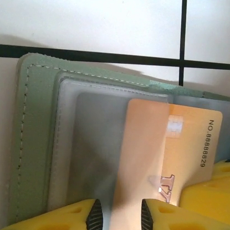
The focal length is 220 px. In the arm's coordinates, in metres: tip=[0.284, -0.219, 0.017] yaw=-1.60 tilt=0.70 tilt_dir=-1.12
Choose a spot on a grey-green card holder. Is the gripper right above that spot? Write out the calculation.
Grey-green card holder: at (37, 134)
Where the gripper would land: (115, 205)
Offset right in the image ≈ -0.030 m
Offset up in the image ≈ 0.035 m
Image right, in the arm's axes = (cos(yaw), sin(yaw)) = (cos(-1.60), sin(-1.60)) = (-0.029, -1.000)
Image up, in the arm's axes = (-sin(yaw), cos(yaw)) = (1.000, -0.029)
Move = offset right × image right + offset up × image up = -0.030 × (-0.029, -1.000) + 0.035 × (1.000, -0.029) = (0.036, 0.029) m
Target = tip + move = (0.284, -0.219) + (0.036, 0.029) = (0.320, -0.190) m
Length of the move = √(0.036² + 0.029²) = 0.046 m
Lined up (within 0.02 m)? 0.046 ≥ 0.02, so no
